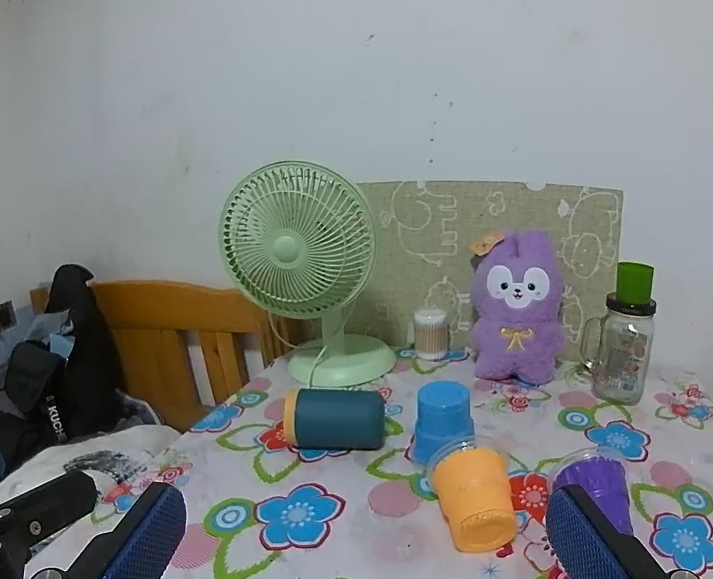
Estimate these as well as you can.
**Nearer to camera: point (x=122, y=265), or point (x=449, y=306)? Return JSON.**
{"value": "point (x=449, y=306)"}

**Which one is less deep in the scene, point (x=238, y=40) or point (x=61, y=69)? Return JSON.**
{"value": "point (x=238, y=40)"}

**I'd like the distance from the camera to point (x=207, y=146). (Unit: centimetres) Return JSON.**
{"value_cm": 80.8}

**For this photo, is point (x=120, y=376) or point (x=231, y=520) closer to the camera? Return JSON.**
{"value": "point (x=231, y=520)"}

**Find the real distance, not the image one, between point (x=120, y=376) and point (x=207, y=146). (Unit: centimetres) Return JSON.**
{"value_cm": 64.8}

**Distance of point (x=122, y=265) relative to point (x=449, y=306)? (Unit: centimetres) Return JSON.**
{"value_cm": 78.3}

